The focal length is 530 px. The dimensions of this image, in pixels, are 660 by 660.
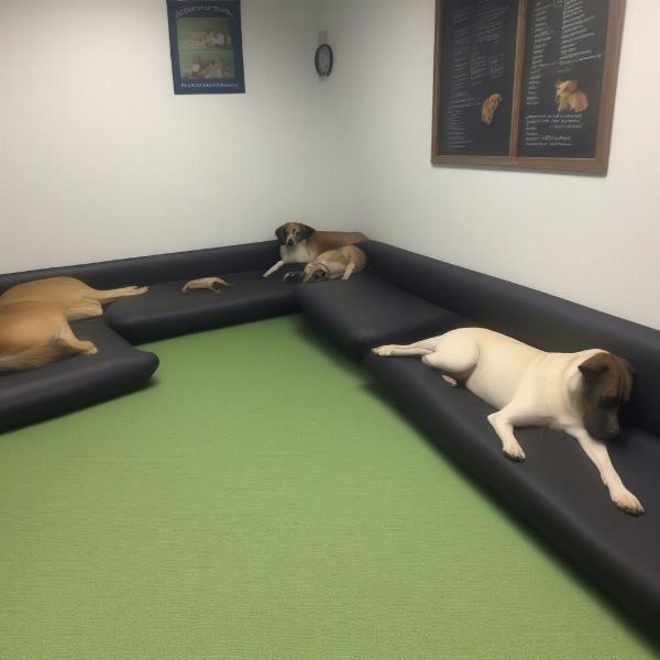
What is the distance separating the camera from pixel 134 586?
179 centimetres

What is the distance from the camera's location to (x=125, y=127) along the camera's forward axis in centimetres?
413

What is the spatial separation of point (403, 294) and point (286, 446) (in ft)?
5.28

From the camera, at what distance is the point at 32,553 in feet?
6.35

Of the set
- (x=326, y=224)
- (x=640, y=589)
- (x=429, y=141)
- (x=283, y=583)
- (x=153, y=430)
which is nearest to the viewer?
(x=640, y=589)

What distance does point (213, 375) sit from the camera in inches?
131

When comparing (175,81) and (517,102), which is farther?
(175,81)

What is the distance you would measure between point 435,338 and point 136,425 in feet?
5.38

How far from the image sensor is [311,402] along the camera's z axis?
9.74ft

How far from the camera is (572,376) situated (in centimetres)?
205

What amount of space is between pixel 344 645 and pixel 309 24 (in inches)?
184

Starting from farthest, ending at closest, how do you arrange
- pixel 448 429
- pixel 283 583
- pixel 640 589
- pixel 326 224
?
1. pixel 326 224
2. pixel 448 429
3. pixel 283 583
4. pixel 640 589

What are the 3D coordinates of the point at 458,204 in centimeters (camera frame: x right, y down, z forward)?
(83, -82, 344)

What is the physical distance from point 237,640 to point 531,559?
1033mm

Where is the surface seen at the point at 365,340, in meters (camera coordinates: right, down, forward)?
(0.20, 0.06, 3.01)

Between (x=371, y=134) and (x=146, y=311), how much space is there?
2256 mm

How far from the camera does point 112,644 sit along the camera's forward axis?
159 centimetres

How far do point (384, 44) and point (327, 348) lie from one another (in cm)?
229

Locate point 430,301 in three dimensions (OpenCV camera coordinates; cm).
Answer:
(68, -19, 360)

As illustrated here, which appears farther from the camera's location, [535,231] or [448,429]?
[535,231]

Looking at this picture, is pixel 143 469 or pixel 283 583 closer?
pixel 283 583

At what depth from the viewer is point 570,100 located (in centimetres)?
251

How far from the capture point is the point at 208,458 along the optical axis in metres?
2.48
